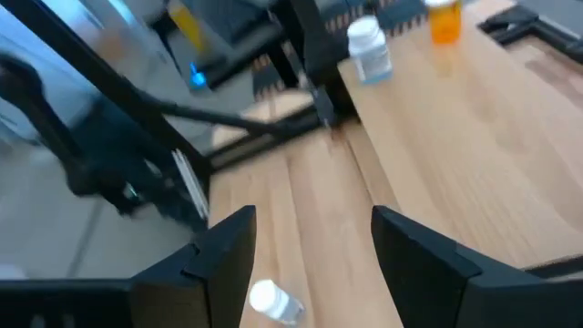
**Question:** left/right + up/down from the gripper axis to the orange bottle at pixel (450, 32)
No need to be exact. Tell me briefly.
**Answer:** Go 216 millimeters right and 87 millimeters up.

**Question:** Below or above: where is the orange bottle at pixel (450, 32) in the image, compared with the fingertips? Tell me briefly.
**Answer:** The orange bottle at pixel (450, 32) appears above the fingertips in the image.

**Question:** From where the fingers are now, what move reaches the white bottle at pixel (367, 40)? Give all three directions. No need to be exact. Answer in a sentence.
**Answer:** The TCP reaches the white bottle at pixel (367, 40) after a tool-frame translation of 94 millimeters right, 74 millimeters up and 333 millimeters forward.

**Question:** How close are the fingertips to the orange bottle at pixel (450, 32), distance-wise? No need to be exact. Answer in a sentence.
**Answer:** Measured at the fingertips, my distance to the orange bottle at pixel (450, 32) is 427 millimeters.

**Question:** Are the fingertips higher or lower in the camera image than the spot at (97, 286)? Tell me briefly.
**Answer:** In the camera image, the fingertips appear higher than the spot at (97, 286).

